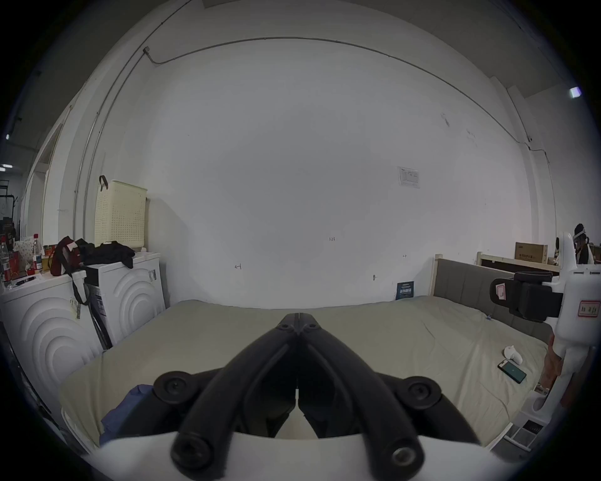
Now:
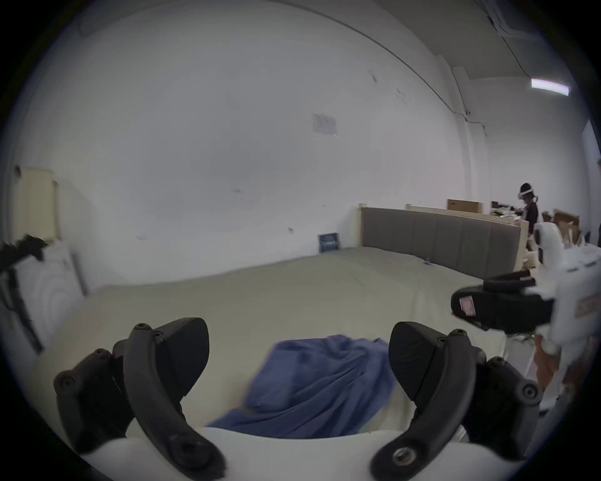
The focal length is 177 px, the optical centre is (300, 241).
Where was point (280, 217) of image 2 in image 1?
[366, 265]
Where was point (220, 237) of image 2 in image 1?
[313, 279]
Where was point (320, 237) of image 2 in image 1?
[399, 284]
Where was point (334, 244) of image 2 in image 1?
[409, 292]
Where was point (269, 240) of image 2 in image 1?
[354, 284]
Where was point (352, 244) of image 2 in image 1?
[425, 293]
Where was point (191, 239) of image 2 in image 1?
[286, 277]
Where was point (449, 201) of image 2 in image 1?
[517, 244]
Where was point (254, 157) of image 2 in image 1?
[347, 209]
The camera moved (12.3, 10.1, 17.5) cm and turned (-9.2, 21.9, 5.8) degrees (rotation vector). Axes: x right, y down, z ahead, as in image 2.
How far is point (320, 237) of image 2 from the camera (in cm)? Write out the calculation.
Same point in image 1: (399, 284)
Lens distortion: too large to triangulate
Depth by eye ≈ 133.2 cm
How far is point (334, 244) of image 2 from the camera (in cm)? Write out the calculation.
Same point in image 1: (409, 292)
Lens distortion: too large to triangulate
Depth by eye ≈ 138.7 cm
